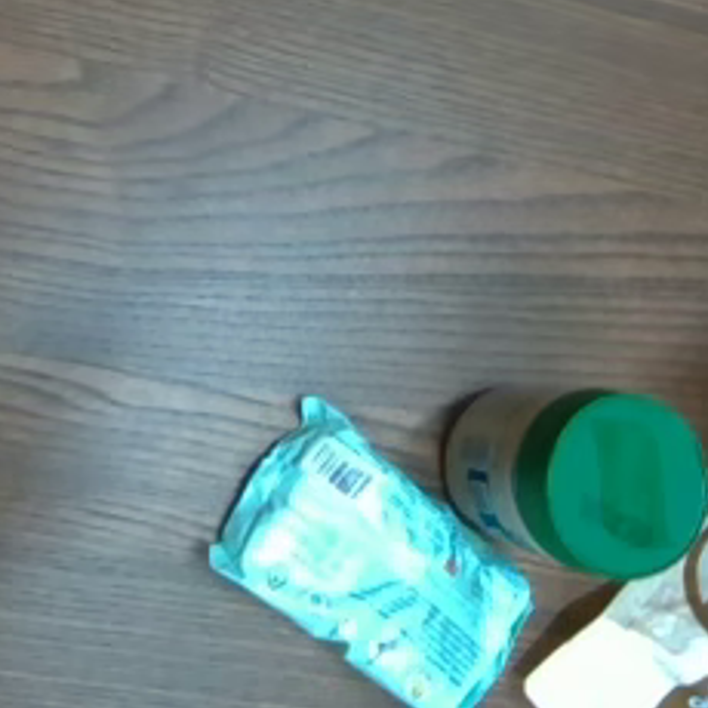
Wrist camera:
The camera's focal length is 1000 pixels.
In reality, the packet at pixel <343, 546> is 70 mm wide.
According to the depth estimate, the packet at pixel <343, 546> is 390 mm from the camera.
